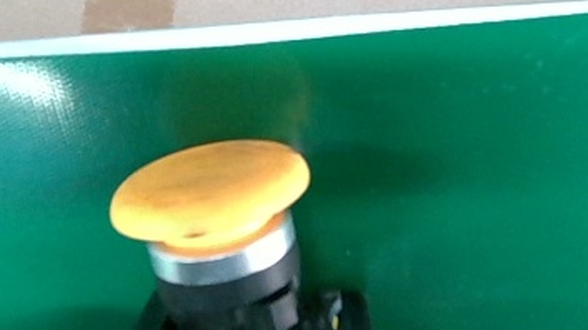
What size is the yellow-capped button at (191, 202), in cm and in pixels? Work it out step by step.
Actual size: about 4.0 cm
Endpoints: (113, 221), (309, 175)
Size in the image = sqrt((309 - 113)^2 + (221 - 175)^2) = 201 px
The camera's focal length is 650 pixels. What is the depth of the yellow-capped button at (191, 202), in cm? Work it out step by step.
Distance = focal length * actual size / size in the image = 650 * 4.0 / 201 = 12.9 cm
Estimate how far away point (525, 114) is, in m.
0.136
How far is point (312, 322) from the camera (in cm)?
13.5
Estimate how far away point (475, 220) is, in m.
0.140
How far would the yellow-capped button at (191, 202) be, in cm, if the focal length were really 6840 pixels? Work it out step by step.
Distance = focal length * actual size / size in the image = 6840 * 4.0 / 201 = 136.1 cm
